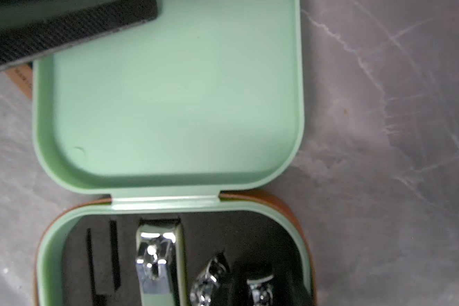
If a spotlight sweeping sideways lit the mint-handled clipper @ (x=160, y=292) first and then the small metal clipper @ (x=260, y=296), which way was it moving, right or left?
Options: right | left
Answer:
right
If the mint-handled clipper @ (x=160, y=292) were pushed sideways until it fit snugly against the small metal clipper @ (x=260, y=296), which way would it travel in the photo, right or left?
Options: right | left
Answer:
right
